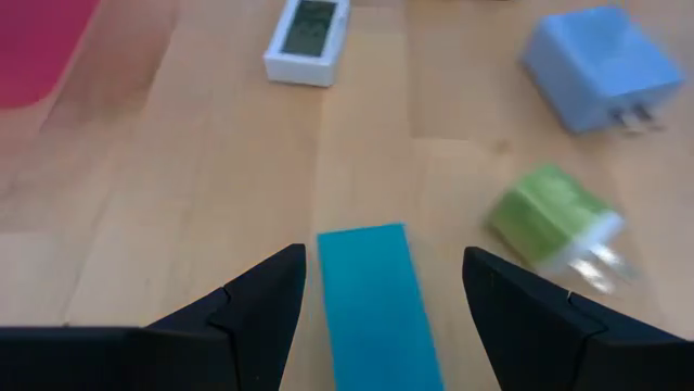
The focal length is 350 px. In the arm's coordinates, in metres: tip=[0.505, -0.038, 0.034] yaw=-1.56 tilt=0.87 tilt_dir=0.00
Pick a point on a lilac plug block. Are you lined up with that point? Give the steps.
Lilac plug block: at (596, 65)
Where the gripper would land if it went straight down: (378, 277)
Error right in the image: about 0.102 m
Error up in the image: about 0.095 m
Image right, in the arm's axes = (cos(yaw), sin(yaw)) = (cos(-1.56), sin(-1.56)) = (0.011, -1.000)
Image up, in the arm's axes = (-sin(yaw), cos(yaw)) = (1.000, 0.011)
Move = error right * image right + error up * image up = 0.102 * (0.011, -1.000) + 0.095 * (1.000, 0.011) = (0.096, -0.101) m
New position = tip + move = (0.505, -0.038) + (0.096, -0.101) = (0.601, -0.139) m
Distance to move = sqrt(0.096^2 + (-0.101)^2) = 0.139 m
Lined up (within 0.02 m)? 0.139 >= 0.02, so no
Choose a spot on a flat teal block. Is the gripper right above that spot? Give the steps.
Flat teal block: at (374, 304)
Where the gripper would land if it went straight down: (378, 277)
Error right in the image: about -0.002 m
Error up in the image: about -0.010 m
Image right, in the arm's axes = (cos(yaw), sin(yaw)) = (cos(-1.56), sin(-1.56)) = (0.011, -1.000)
Image up, in the arm's axes = (-sin(yaw), cos(yaw)) = (1.000, 0.011)
Move = error right * image right + error up * image up = -0.002 * (0.011, -1.000) + (-0.010) * (1.000, 0.011) = (-0.010, 0.002) m
New position = tip + move = (0.505, -0.038) + (-0.010, 0.002) = (0.495, -0.036) m
Distance to move = sqrt((-0.010)^2 + 0.002^2) = 0.010 m
Lined up (within 0.02 m)? 0.010 < 0.02, so yes
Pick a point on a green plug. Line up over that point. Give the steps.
Green plug: at (553, 222)
Where the gripper would land if it went straight down: (378, 277)
Error right in the image: about 0.061 m
Error up in the image: about 0.016 m
Image right, in the arm's axes = (cos(yaw), sin(yaw)) = (cos(-1.56), sin(-1.56)) = (0.011, -1.000)
Image up, in the arm's axes = (-sin(yaw), cos(yaw)) = (1.000, 0.011)
Move = error right * image right + error up * image up = 0.061 * (0.011, -1.000) + 0.016 * (1.000, 0.011) = (0.017, -0.061) m
New position = tip + move = (0.505, -0.038) + (0.017, -0.061) = (0.522, -0.099) m
Distance to move = sqrt(0.017^2 + (-0.061)^2) = 0.063 m
Lined up to begin with (within 0.02 m)? 0.063 >= 0.02, so no
